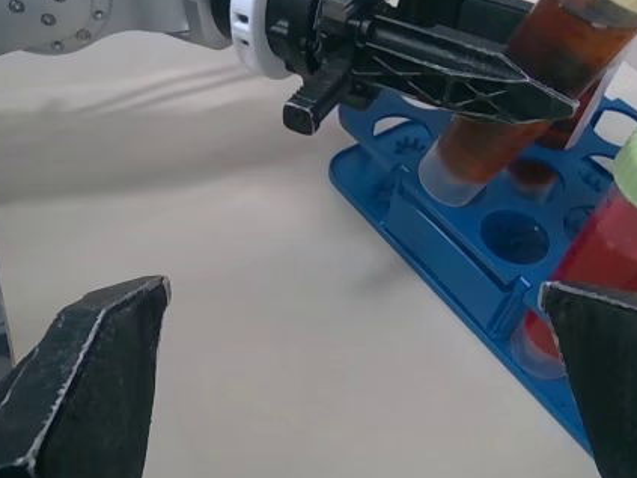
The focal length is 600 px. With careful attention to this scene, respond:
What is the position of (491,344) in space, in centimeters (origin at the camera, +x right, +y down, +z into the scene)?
(7.3, 4.5, 25.2)

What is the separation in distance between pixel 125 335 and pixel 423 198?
18.8 centimetres

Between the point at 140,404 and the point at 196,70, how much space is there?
0.288m

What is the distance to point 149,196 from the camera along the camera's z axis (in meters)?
0.285

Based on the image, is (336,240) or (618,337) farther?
(336,240)

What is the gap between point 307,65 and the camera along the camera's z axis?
0.723 ft

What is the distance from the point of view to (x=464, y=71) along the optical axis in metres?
0.194

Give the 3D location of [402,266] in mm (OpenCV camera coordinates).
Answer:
(39, 13, 277)

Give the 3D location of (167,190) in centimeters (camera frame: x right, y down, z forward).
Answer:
(-7.3, -2.3, 28.9)

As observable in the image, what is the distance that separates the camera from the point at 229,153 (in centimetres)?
30.7

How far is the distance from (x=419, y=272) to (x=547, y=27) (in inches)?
4.82

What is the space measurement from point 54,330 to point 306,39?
165 millimetres

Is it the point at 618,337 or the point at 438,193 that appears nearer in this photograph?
the point at 618,337

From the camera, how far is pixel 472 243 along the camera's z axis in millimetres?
236

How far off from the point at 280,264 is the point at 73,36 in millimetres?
128

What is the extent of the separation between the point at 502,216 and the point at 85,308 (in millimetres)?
201

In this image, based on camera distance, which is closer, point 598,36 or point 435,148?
point 598,36

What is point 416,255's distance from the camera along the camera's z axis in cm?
27.3

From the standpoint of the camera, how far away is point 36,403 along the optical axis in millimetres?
61

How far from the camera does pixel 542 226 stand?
24.3cm

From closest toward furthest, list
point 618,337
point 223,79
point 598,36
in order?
point 618,337, point 598,36, point 223,79

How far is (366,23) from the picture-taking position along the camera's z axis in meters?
0.203

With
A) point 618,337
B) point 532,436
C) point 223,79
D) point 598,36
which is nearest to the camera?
point 618,337
